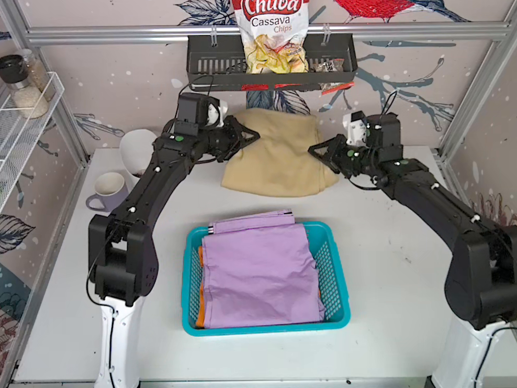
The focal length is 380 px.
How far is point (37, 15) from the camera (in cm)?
92.8
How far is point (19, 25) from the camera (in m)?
0.912
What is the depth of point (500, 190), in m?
1.040
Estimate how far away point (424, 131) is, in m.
1.235
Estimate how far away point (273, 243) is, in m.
0.891
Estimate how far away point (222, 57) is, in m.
0.957
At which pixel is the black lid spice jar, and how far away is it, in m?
(14, 70), 0.798 m
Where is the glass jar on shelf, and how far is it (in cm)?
(32, 101), 84.2 cm
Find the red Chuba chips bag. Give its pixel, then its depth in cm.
(271, 3), 81.5 cm
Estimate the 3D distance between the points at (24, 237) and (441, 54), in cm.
121.5
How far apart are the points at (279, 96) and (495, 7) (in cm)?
57.6
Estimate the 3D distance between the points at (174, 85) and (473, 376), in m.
0.962
